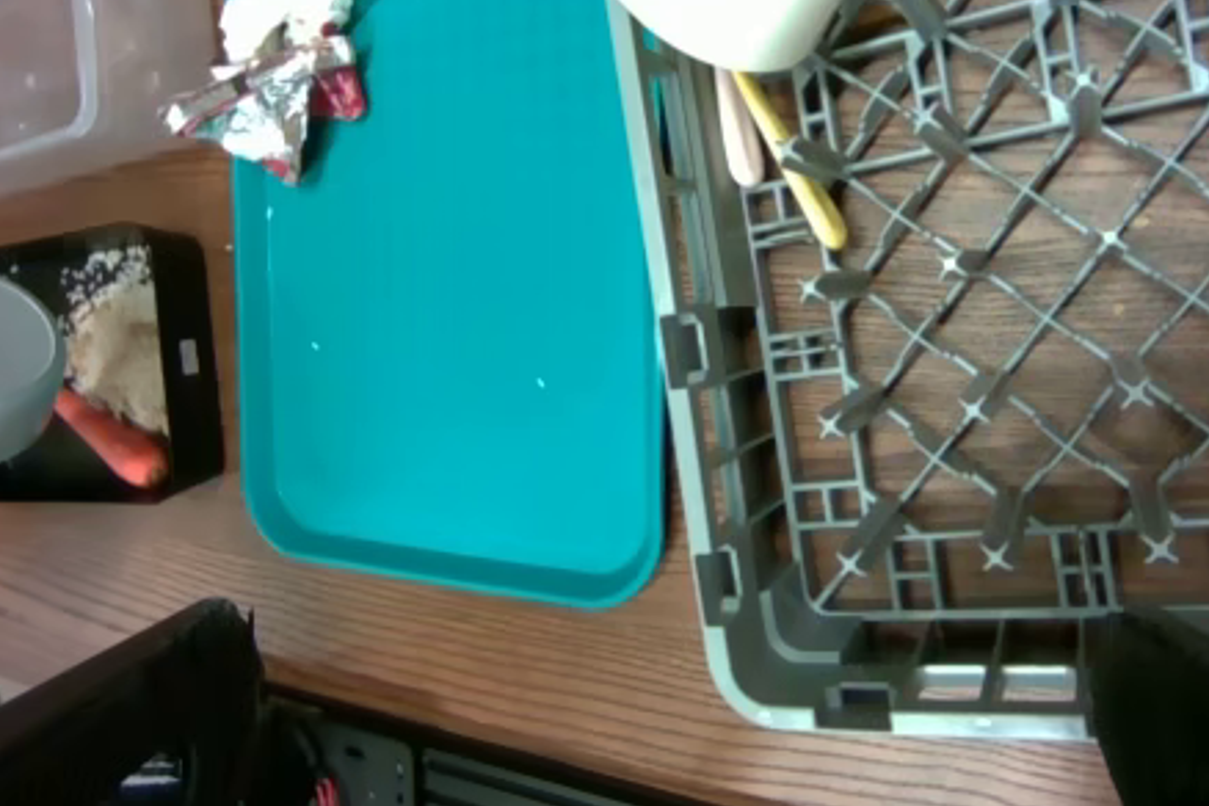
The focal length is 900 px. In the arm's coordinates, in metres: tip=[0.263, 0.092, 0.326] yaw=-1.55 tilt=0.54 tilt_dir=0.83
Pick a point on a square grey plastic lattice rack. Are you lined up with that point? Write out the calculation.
Square grey plastic lattice rack: at (997, 398)
Where the gripper would land: (972, 358)
Gap right in the image ≈ 0.012 m
Gap up in the image ≈ -0.017 m
Image right, in the arm's axes = (cos(yaw), sin(yaw)) = (cos(-1.55), sin(-1.55)) = (0.021, -1.000)
Image up, in the arm's axes = (-sin(yaw), cos(yaw)) = (1.000, 0.021)
Move = gap right × image right + gap up × image up = 0.012 × (0.021, -1.000) + (-0.017) × (1.000, 0.021) = (-0.017, -0.012) m
New position = tip + move = (0.263, 0.092) + (-0.017, -0.012) = (0.246, 0.080) m
Distance to move = √((-0.017)² + (-0.012)²) = 0.021 m
Lined up (within 0.02 m)? 0.021 ≥ 0.02, so no
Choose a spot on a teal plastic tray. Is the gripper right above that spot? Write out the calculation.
Teal plastic tray: at (451, 385)
Where the gripper would land: (972, 358)
Gap right in the image ≈ -0.289 m
Gap up in the image ≈ -0.032 m
Image right, in the arm's axes = (cos(yaw), sin(yaw)) = (cos(-1.55), sin(-1.55)) = (0.021, -1.000)
Image up, in the arm's axes = (-sin(yaw), cos(yaw)) = (1.000, 0.021)
Move = gap right × image right + gap up × image up = -0.289 × (0.021, -1.000) + (-0.032) × (1.000, 0.021) = (-0.038, 0.288) m
New position = tip + move = (0.263, 0.092) + (-0.038, 0.288) = (0.225, 0.380) m
Distance to move = √((-0.038)² + 0.288²) = 0.290 m
Lined up (within 0.02 m)? 0.290 ≥ 0.02, so no
